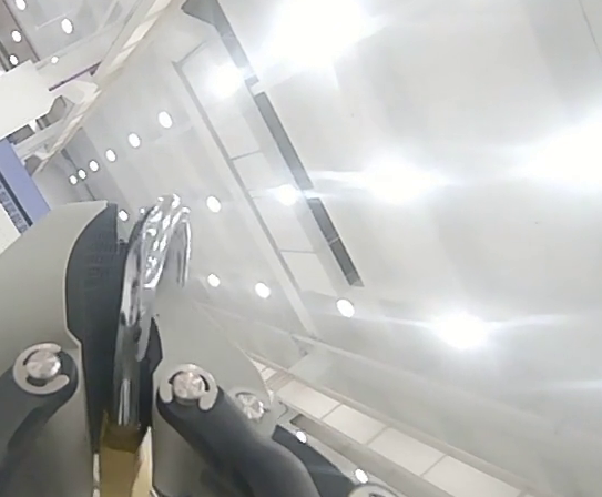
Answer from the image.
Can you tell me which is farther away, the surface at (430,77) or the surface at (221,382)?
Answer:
the surface at (430,77)
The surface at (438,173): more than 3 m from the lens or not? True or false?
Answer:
true
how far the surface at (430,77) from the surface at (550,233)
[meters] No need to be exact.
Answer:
1.4 m
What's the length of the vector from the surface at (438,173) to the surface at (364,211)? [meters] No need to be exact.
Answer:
0.9 m
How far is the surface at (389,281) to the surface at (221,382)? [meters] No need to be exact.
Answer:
5.6 m
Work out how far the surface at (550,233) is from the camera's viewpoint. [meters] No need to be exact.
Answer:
4.4 m
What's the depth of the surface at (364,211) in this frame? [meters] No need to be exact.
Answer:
5.4 m
